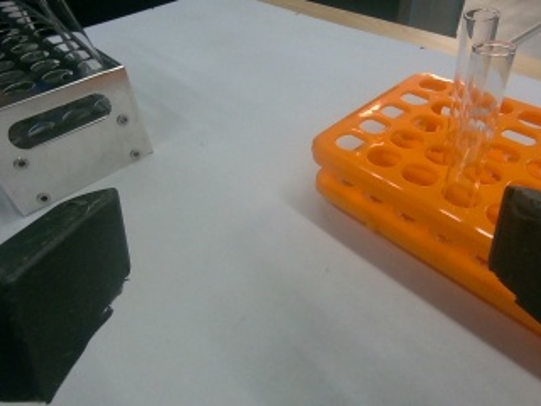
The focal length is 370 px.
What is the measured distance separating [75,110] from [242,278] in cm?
16.9

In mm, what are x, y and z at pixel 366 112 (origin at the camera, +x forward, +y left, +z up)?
(232, -61, 58)

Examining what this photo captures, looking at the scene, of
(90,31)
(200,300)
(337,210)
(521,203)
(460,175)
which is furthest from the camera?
(90,31)

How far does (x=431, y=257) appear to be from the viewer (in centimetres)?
18.7

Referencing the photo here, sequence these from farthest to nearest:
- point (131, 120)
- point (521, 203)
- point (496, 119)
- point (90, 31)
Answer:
1. point (90, 31)
2. point (131, 120)
3. point (496, 119)
4. point (521, 203)

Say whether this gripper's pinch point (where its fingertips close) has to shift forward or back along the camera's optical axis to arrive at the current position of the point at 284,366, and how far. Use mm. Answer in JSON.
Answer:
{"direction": "forward", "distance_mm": 58}

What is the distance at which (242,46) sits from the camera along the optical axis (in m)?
0.447

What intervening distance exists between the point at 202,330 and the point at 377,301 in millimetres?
92

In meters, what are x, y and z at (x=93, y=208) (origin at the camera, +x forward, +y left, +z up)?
(0.070, 0.033, -0.001)

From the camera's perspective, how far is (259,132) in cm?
31.2

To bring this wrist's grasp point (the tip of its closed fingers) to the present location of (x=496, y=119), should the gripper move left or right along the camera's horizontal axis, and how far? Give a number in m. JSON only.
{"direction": "right", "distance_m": 0.081}

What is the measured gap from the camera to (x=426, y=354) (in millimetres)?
169

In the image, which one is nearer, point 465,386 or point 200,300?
point 465,386

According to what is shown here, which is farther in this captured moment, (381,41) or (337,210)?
(381,41)

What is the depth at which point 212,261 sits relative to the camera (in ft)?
0.714

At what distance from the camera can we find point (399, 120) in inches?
8.78

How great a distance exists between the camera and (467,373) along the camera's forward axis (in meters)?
0.161

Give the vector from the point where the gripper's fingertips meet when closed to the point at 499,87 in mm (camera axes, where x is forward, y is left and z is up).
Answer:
(26, -76, 51)

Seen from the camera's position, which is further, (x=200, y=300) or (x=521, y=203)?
(x=200, y=300)

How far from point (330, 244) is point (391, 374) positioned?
7.9 cm

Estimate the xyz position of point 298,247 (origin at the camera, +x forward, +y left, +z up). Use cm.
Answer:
(22.1, -1.7, -2.7)

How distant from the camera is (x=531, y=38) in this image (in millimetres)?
2051

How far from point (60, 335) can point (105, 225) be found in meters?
0.021

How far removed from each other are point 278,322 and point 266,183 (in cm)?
10.8

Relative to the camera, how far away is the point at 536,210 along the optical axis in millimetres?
70

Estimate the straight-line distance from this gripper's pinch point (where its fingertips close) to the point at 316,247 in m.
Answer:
0.110

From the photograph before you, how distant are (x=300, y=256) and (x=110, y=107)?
167 millimetres
